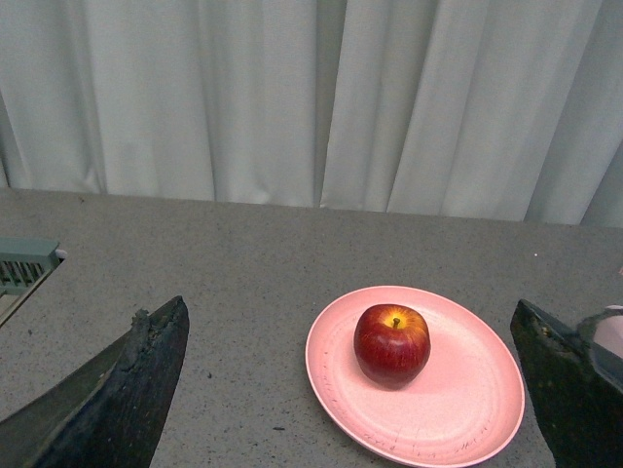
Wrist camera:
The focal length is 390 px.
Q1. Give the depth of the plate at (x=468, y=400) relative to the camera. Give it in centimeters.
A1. 39.7 cm.

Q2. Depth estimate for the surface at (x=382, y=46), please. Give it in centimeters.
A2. 57.8 cm.

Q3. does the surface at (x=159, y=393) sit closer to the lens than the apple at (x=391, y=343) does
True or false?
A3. True.

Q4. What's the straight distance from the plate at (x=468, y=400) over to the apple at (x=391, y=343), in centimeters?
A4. 11.0 cm.

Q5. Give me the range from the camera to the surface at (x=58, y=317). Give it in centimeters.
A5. 46.7 cm.

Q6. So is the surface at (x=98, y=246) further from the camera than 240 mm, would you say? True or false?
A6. True.

